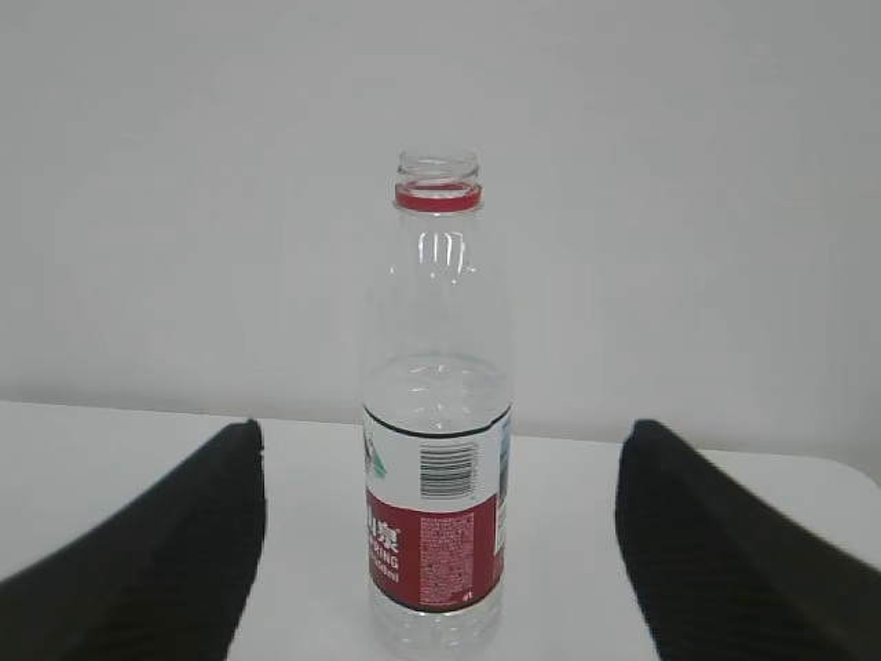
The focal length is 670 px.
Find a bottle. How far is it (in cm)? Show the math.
Location: (435, 351)
Endpoints: (364, 406), (510, 406)
Apparent size = 510 - 364 = 146 px
Physical size ~ 5.7 cm
Distance = focal length * physical size / apparent size = 670 * 5.7 / 146 = 26.2 cm
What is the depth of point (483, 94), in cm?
40.4
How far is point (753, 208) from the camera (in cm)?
41.6
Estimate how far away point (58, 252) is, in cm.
47.4
